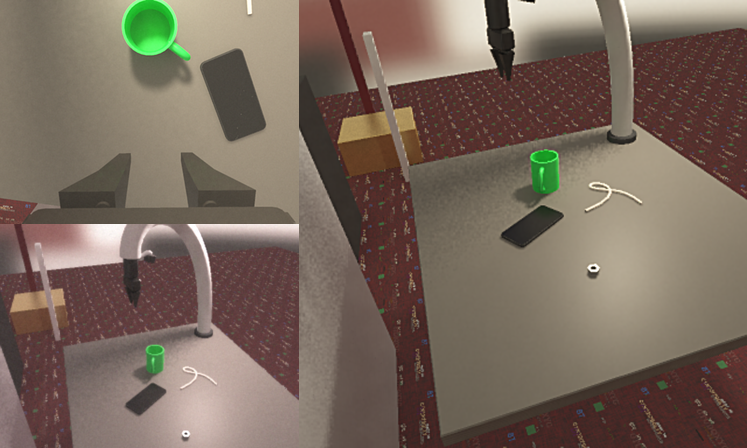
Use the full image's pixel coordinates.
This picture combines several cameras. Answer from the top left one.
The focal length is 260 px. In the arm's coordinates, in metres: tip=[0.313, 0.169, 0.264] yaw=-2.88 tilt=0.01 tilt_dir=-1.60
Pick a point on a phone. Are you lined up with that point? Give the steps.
Phone: pixel (233, 94)
Going straight down, the gripper lands at: (153, 82)
Gap right in the image ~ 0.131 m
Gap up in the image ~ -0.021 m
Image right, in the arm's axes = (cos(yaw), sin(yaw)) = (cos(-2.88), sin(-2.88)) = (-0.966, -0.259)
Image up, in the arm's axes = (-sin(yaw), cos(yaw)) = (0.259, -0.966)
Move = gap right * image right + gap up * image up = 0.131 * (-0.966, -0.259) + (-0.021) * (0.259, -0.966) = (-0.132, -0.014) m
Goal = tip + move = (0.313, 0.169) + (-0.132, -0.014) = (0.181, 0.155) m
Distance to move = sqrt((-0.132)**2 + (-0.014)**2) = 0.133 m
Lined up (within 0.02 m)? 0.133 >= 0.02, so no
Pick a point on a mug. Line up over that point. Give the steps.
Mug: pixel (151, 28)
Going straight down, the gripper lands at: (153, 82)
Gap right in the image ~ -0.003 m
Gap up in the image ~ 0.086 m
Image right, in the arm's axes = (cos(yaw), sin(yaw)) = (cos(-2.88), sin(-2.88)) = (-0.966, -0.259)
Image up, in the arm's axes = (-sin(yaw), cos(yaw)) = (0.259, -0.966)
Move = gap right * image right + gap up * image up = -0.003 * (-0.966, -0.259) + 0.086 * (0.259, -0.966) = (0.025, -0.082) m
Goal = tip + move = (0.313, 0.169) + (0.025, -0.082) = (0.338, 0.087) m
Distance to move = sqrt(0.025**2 + (-0.082)**2) = 0.086 m
Already lined up (within 0.02 m)? 0.086 >= 0.02, so no
